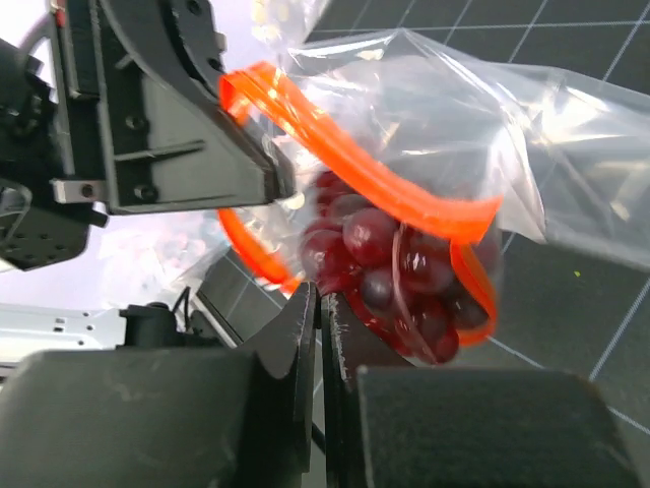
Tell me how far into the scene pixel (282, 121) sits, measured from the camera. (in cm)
12.9 centimetres
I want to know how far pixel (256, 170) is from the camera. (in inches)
5.1 inches
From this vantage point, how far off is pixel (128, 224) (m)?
0.732 metres
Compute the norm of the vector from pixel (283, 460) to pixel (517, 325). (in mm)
330 millimetres
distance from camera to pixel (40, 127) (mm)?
216 millimetres
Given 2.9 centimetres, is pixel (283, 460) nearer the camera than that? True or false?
false
